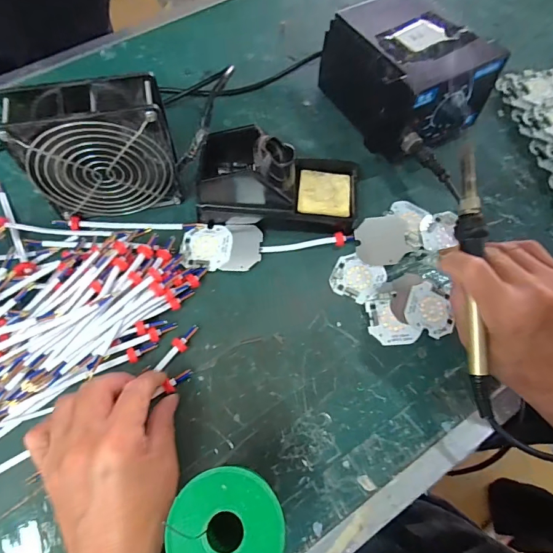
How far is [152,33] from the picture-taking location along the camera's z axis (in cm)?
50.1

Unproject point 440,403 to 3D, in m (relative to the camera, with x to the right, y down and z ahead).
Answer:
(0.137, 0.106, 0.329)

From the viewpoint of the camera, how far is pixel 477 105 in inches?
16.32

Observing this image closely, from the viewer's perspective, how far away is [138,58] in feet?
1.599

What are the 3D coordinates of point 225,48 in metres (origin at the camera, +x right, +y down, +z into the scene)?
(-0.062, -0.275, 0.485)

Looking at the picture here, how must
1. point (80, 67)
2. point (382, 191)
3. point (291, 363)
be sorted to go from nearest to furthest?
point (291, 363)
point (382, 191)
point (80, 67)

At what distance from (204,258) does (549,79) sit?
0.433 m

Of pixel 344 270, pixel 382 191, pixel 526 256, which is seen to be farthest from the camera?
pixel 382 191

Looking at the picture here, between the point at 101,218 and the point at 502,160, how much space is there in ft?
1.392

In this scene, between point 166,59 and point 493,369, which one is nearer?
point 493,369

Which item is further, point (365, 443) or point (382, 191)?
point (382, 191)

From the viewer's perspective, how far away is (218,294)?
359 millimetres

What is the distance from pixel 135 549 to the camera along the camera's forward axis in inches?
8.90

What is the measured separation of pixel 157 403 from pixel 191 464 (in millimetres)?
54

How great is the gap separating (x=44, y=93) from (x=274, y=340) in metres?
0.265

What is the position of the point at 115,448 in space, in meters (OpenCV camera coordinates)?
(-0.098, 0.104, 0.231)

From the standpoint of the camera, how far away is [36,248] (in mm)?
365

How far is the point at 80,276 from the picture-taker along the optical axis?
1.042ft

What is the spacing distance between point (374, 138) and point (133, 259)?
276 mm

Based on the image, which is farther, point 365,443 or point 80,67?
point 80,67

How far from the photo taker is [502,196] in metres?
0.420

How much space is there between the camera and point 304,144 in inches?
17.34

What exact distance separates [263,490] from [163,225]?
9.93 inches
